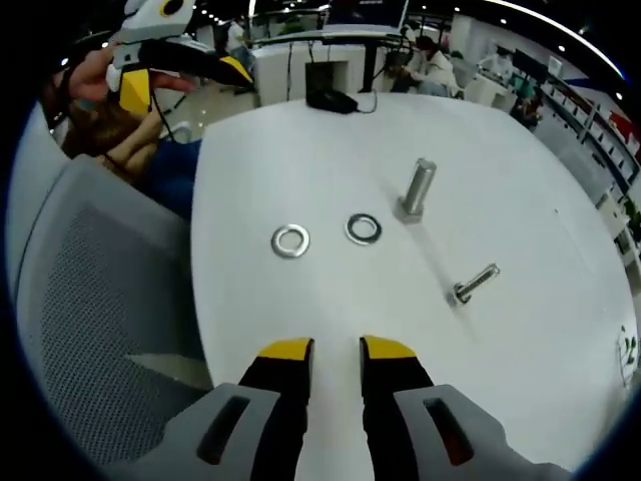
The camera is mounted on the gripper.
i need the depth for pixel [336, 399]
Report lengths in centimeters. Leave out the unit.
12.3
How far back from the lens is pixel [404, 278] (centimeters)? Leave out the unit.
17.5
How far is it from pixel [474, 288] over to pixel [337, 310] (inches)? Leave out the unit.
4.4
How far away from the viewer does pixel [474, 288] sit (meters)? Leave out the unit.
0.135
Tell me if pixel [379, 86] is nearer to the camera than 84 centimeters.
Nope
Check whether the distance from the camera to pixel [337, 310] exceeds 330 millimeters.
Nope
